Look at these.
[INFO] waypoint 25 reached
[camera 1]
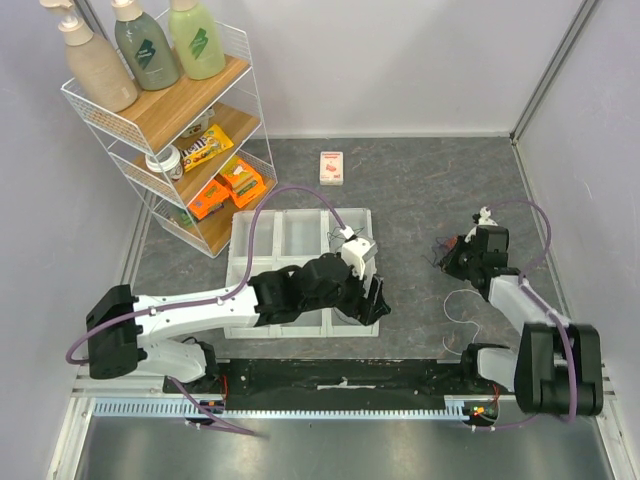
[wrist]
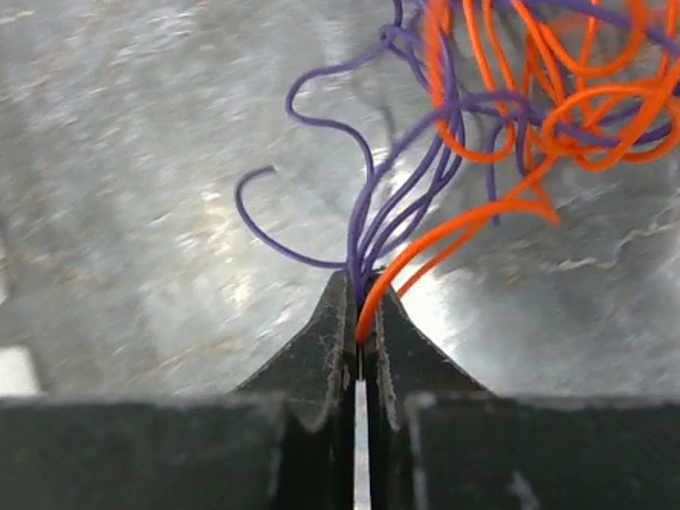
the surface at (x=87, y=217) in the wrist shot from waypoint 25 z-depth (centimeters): 22.7
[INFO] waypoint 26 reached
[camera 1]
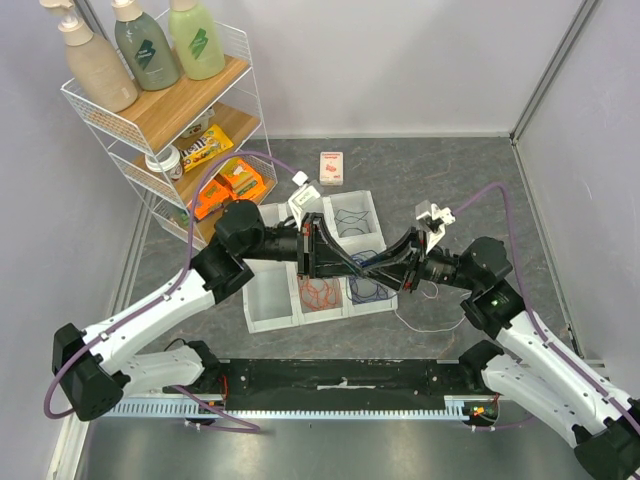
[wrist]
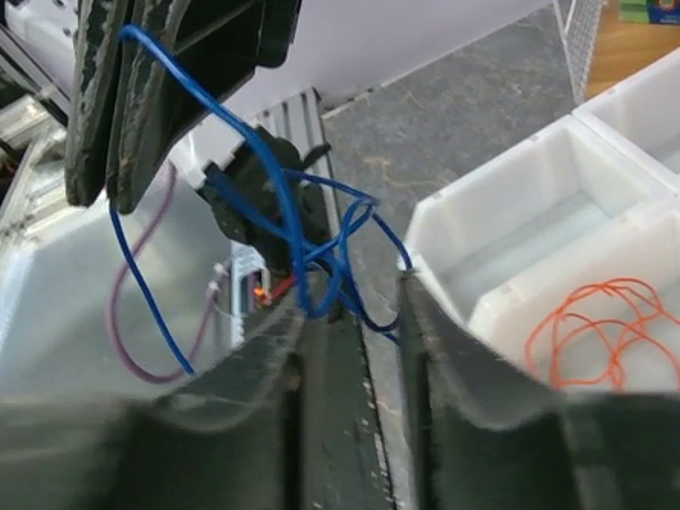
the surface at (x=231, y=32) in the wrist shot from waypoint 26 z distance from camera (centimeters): 16.8
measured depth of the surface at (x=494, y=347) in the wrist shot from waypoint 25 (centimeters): 16.6
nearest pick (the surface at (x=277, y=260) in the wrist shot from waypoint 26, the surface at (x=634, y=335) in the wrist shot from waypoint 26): surface at (x=634, y=335) in the wrist shot from waypoint 26
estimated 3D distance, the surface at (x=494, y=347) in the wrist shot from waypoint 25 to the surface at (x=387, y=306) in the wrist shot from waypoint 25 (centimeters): 6.0
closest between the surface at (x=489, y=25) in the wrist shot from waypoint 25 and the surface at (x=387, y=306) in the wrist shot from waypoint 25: surface at (x=387, y=306) in the wrist shot from waypoint 25
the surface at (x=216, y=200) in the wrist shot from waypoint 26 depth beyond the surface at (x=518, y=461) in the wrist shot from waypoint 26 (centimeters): 46.5
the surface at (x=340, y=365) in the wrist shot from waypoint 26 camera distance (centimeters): 50.5
